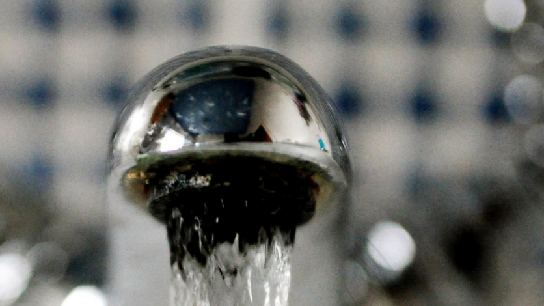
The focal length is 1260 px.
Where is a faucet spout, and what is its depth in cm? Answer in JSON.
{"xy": [241, 196], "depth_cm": 17.0}
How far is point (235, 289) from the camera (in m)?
0.182
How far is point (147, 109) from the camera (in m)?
0.166
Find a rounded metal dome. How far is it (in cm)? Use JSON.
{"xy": [228, 120], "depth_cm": 16.1}
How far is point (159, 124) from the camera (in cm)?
16.4
